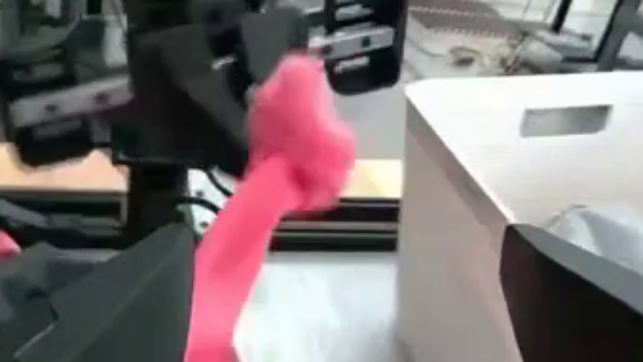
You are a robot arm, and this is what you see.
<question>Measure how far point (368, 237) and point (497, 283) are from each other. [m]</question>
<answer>0.294 metres.</answer>
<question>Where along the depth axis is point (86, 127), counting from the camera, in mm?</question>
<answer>261 millimetres.</answer>
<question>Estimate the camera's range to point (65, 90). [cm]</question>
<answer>24.8 centimetres.</answer>
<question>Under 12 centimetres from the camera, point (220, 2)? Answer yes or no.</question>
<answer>No.</answer>
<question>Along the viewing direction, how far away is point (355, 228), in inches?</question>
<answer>25.1 inches.</answer>
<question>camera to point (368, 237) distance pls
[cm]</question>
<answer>62.9 centimetres.</answer>
